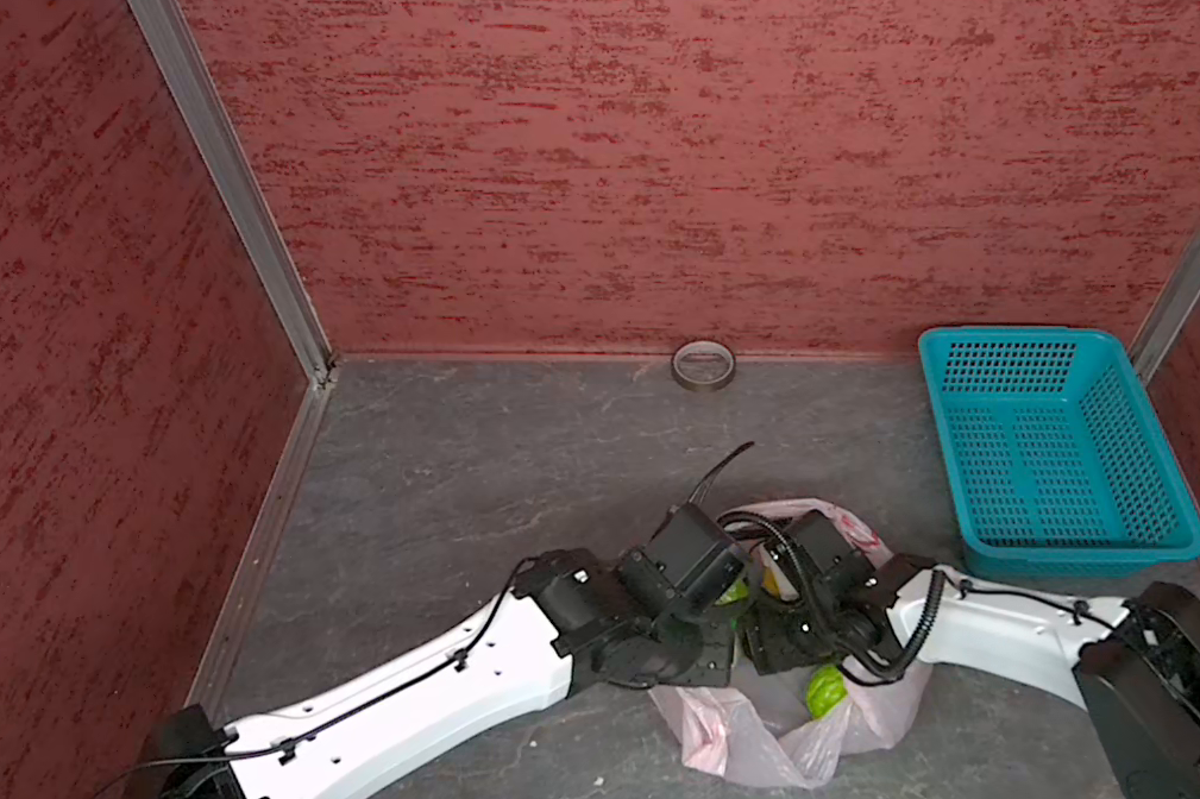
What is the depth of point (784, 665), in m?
0.834
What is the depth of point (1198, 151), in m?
1.030
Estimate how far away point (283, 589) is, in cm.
100.8
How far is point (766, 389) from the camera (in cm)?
121.2
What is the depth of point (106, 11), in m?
0.832
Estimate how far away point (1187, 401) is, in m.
1.181
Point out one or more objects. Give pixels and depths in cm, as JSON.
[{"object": "teal plastic basket", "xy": [1060, 461], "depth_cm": 113.0}]
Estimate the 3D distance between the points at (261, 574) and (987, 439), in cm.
93.8
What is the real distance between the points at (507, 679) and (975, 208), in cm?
85.7
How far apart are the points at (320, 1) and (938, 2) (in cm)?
63.5
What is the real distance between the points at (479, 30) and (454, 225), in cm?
26.4
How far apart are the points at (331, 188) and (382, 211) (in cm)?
6.3
